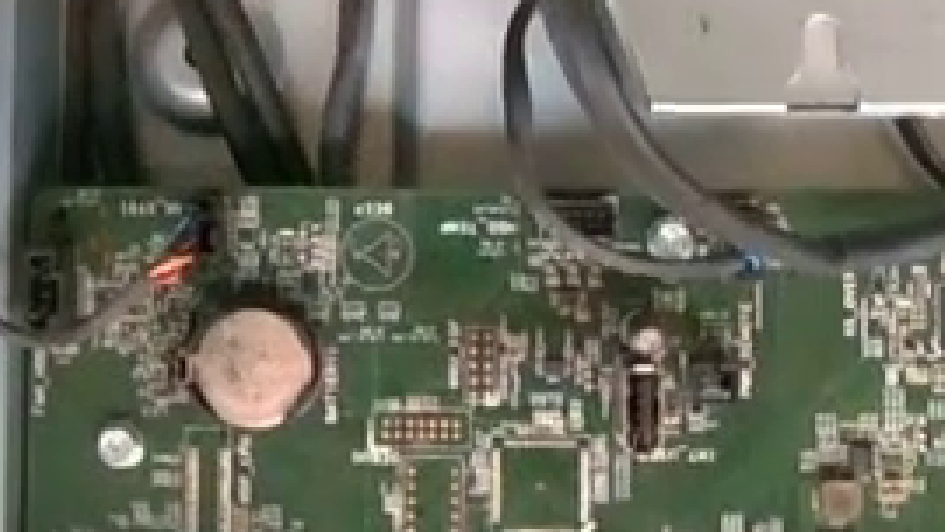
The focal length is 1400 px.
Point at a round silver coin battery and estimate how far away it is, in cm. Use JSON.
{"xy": [257, 362], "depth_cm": 23.3}
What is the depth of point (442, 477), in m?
0.238
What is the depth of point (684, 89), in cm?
15.8
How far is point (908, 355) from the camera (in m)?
0.238
